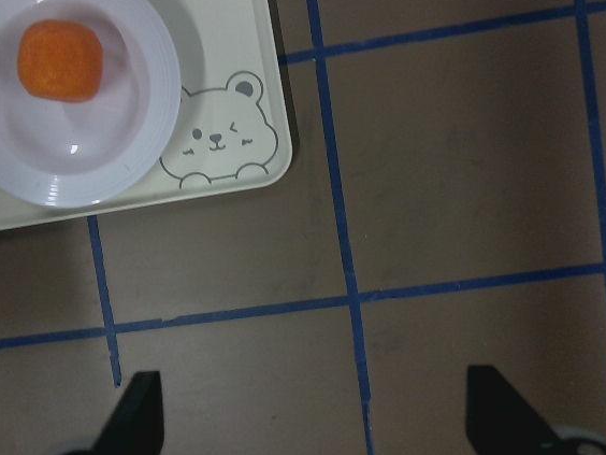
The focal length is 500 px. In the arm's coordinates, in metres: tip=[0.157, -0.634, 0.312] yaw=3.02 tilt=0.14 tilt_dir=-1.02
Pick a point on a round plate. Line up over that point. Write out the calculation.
Round plate: pixel (62, 155)
Going straight down, the gripper lands at: (317, 258)
Error right in the picture ~ -0.247 m
Error up in the picture ~ 0.104 m
Picture right, in the arm's axes = (cos(yaw), sin(yaw)) = (cos(3.02), sin(3.02)) = (-0.993, 0.121)
Picture up, in the arm's axes = (-sin(yaw), cos(yaw)) = (-0.121, -0.993)
Move = error right * picture right + error up * picture up = -0.247 * (-0.993, 0.121) + 0.104 * (-0.121, -0.993) = (0.233, -0.133) m
Target = tip + move = (0.157, -0.634) + (0.233, -0.133) = (0.390, -0.767) m
Length of the move = sqrt(0.233**2 + (-0.133)**2) = 0.268 m
Already lined up (within 0.02 m)? 0.268 >= 0.02, so no
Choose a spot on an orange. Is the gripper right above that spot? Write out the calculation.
Orange: pixel (60, 53)
Going straight down, the gripper lands at: (317, 258)
Error right in the picture ~ -0.215 m
Error up in the picture ~ 0.186 m
Picture right, in the arm's axes = (cos(yaw), sin(yaw)) = (cos(3.02), sin(3.02)) = (-0.993, 0.121)
Picture up, in the arm's axes = (-sin(yaw), cos(yaw)) = (-0.121, -0.993)
Move = error right * picture right + error up * picture up = -0.215 * (-0.993, 0.121) + 0.186 * (-0.121, -0.993) = (0.191, -0.211) m
Target = tip + move = (0.157, -0.634) + (0.191, -0.211) = (0.348, -0.845) m
Length of the move = sqrt(0.191**2 + (-0.211)**2) = 0.285 m
Lined up (within 0.02 m)? 0.285 >= 0.02, so no
